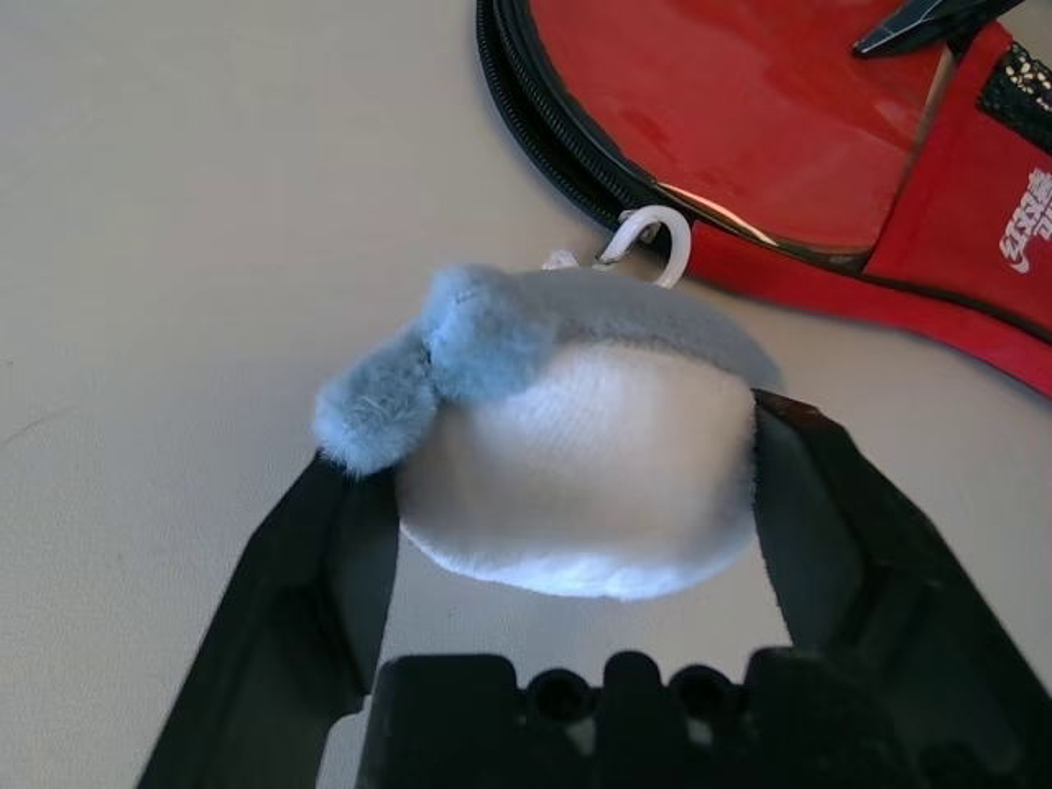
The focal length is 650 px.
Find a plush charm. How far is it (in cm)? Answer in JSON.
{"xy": [561, 415], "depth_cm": 10.3}
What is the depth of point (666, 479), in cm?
10.8
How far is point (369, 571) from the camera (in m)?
0.096
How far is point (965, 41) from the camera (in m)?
0.242
